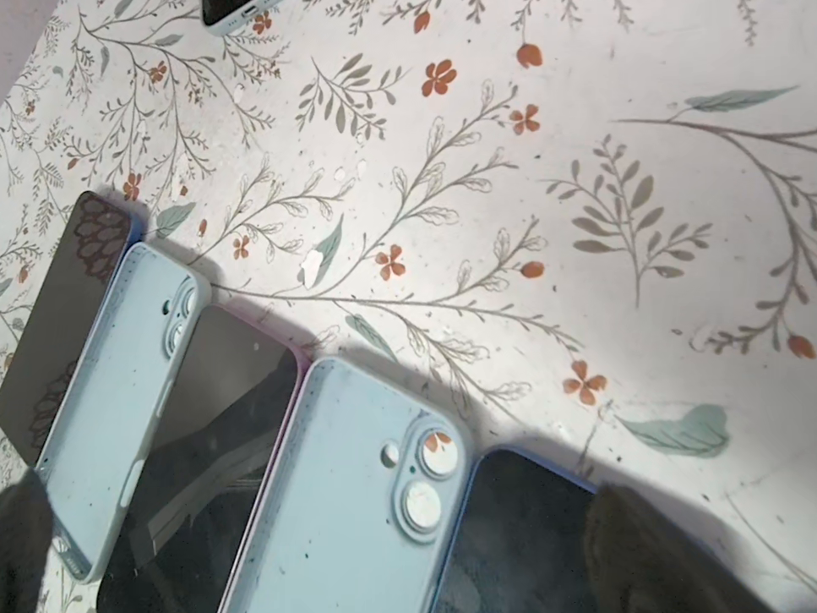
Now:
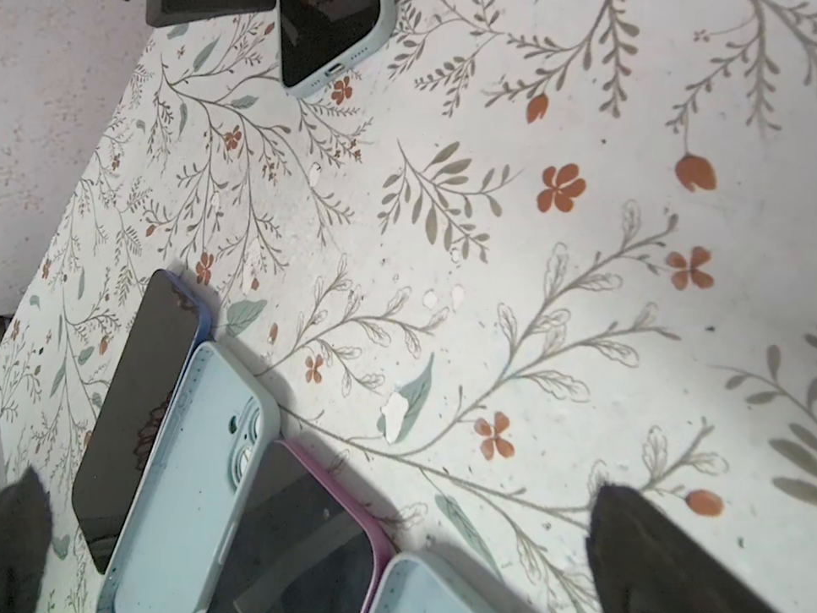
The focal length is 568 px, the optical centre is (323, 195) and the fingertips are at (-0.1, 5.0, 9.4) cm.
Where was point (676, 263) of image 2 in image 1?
[517, 117]
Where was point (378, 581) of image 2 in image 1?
[300, 384]
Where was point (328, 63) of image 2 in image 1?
[248, 2]
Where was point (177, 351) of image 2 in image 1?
[103, 266]
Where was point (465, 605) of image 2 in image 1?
[371, 377]
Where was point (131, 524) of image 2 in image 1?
[62, 419]
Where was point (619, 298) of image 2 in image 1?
[479, 148]
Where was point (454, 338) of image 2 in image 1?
[359, 199]
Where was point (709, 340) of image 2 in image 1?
[536, 164]
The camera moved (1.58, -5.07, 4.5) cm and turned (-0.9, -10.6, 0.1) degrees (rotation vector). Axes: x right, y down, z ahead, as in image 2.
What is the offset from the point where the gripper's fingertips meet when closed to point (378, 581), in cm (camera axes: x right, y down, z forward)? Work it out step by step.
In image 1: (300, 384)
Lens distortion: small
With the camera's turn undone = (300, 384) rotated by (0.9, 10.6, -0.1) degrees = (406, 376)
Parallax in y = 376 - 581 = -205 px
Pixels from centre = 376 - 195 = 181 px
Depth = (focal length × move down - pixels from centre × move ahead) / parallax = (568 × (-5.07) - 181 × 4.5) / (-205) = (-2879.76 - 814.5) / (-205) = -3694.26 / (-205) = 18.0 cm
Right of the camera ≈ 1.7 cm
Down from the camera ≈ 11.5 cm
From the fingertips = (right, down, depth) - fingertips = (1.7, 11.5, 18.0) - (-0.1, 5.0, 9.4) = (1.8, 6.5, 8.6) cm
If I closed now, would that point be between the fingertips? no
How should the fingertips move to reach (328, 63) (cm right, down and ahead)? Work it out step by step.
In image 1: (248, 2)
Lens distortion: small
With the camera's turn undone = (248, 2) rotated by (0.9, 10.6, -0.1) degrees = (353, -7)
Parallax in y = -7 - 63 = -70 px
Pixels from centre = -7 - 195 = -202 px
Depth = (focal length × move down - pixels from centre × move ahead) / parallax = (568 × (-5.07) - (-202) × 4.5) / (-70) = (-2879.76 - (-909)) / (-70) = -1970.76 / (-70) = 28.2 cm
Right of the camera ≈ 0.2 cm
Down from the camera ≈ -6.1 cm
From the fingertips = (right, down, depth) - fingertips = (0.2, -6.1, 28.2) - (-0.1, 5.0, 9.4) = (0.3, -11.1, 18.8) cm
If I closed now, would that point be between the fingertips? no
